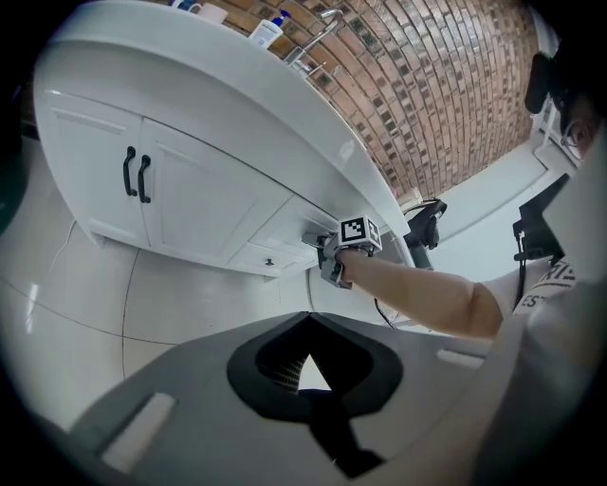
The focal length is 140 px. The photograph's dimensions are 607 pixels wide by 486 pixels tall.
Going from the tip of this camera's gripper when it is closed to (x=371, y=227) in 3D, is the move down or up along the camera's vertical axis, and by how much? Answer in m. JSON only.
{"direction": "up", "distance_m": 0.082}

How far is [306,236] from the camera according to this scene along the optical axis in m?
0.376

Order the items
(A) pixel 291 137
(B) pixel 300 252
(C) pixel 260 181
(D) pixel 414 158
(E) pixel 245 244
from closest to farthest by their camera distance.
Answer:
(A) pixel 291 137 < (C) pixel 260 181 < (E) pixel 245 244 < (B) pixel 300 252 < (D) pixel 414 158

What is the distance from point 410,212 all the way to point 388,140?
2.035ft

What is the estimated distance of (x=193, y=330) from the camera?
0.465 metres

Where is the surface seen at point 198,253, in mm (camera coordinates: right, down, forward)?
(-376, 46, 435)

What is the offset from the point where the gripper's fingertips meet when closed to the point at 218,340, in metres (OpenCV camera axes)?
(-0.055, 0.001, -0.048)

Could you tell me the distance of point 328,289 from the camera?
0.971 meters

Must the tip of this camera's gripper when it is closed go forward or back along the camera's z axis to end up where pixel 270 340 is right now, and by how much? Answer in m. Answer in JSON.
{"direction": "back", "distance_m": 0.043}

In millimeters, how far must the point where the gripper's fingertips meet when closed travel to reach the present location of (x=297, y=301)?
931

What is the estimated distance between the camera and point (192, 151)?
6.81 inches

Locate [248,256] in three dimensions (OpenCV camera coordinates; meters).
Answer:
(-0.209, 0.057, 0.497)

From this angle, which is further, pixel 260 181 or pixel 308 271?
pixel 308 271

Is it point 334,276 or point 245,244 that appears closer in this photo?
point 334,276

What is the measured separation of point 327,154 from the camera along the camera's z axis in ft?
0.632

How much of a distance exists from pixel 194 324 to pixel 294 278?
2.266 feet

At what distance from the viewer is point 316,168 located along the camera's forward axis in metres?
0.242

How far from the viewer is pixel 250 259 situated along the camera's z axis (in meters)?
0.515

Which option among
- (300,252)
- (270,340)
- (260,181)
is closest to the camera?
(270,340)

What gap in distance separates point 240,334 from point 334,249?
0.799ft

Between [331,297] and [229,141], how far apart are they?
0.982 meters

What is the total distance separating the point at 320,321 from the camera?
0.089 meters

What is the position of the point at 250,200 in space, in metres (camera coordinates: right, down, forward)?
(-0.117, -0.086, 0.288)

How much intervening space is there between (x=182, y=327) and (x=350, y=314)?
0.890 metres

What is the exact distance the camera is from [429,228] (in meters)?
0.729

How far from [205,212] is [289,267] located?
0.415m

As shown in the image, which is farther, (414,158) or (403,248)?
(414,158)
